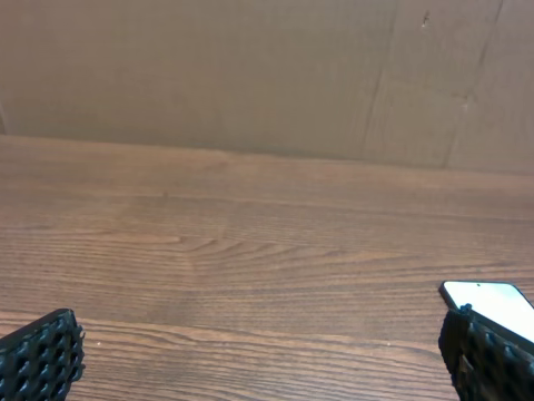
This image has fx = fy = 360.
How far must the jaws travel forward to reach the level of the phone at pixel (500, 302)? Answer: 0.191 m
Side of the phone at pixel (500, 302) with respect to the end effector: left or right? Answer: right
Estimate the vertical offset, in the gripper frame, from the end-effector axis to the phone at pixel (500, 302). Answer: down 0.162 m
